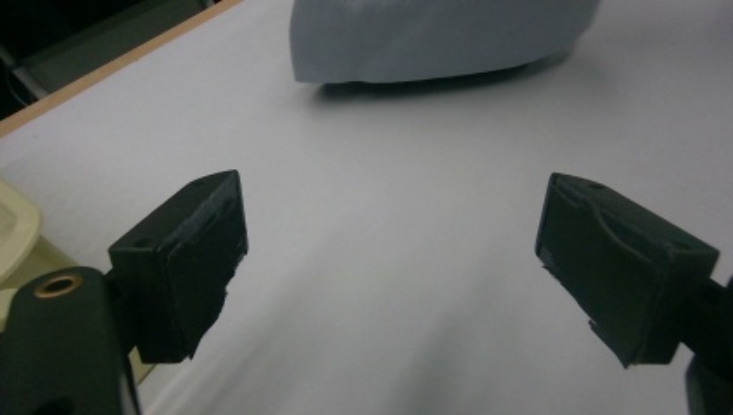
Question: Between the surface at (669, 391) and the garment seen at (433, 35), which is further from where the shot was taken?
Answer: garment seen at (433, 35)

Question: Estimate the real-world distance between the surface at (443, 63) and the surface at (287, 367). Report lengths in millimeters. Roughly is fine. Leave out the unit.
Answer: 199

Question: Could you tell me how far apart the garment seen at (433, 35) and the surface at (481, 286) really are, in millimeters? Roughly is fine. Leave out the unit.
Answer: 157

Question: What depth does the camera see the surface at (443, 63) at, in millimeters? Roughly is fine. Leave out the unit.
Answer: 242

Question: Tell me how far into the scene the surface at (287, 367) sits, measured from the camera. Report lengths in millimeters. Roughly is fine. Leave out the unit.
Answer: 149

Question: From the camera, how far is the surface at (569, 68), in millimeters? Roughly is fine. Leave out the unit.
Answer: 248

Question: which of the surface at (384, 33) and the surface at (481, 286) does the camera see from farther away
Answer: surface at (384, 33)

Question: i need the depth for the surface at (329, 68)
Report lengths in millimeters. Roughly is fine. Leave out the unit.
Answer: 252

